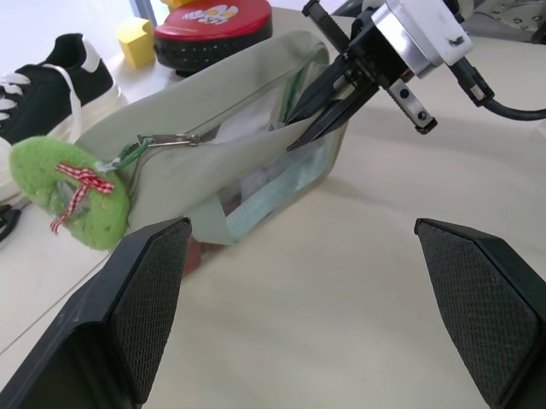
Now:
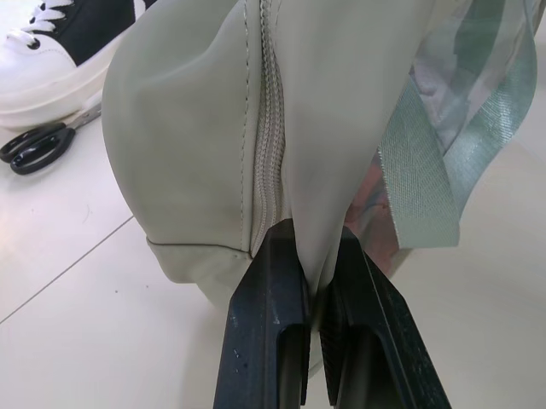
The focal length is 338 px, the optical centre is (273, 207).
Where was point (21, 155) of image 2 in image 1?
out of view
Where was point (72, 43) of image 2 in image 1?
[17, 139]
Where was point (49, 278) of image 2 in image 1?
[5, 342]
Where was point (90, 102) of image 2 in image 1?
hidden
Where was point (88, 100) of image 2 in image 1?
hidden
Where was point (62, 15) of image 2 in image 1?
[7, 117]
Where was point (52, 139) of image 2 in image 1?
[1, 219]
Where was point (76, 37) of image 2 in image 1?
[20, 134]
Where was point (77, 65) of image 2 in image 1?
hidden
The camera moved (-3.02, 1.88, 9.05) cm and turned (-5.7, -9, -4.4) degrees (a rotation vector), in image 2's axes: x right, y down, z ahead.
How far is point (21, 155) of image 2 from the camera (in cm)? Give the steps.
Match in image 1: out of view, so can't triangulate
Depth ≈ 29.3 cm
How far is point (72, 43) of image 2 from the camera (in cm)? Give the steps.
Match in image 1: (17, 139)
Lens distortion: too large to triangulate
Depth ≈ 30.9 cm
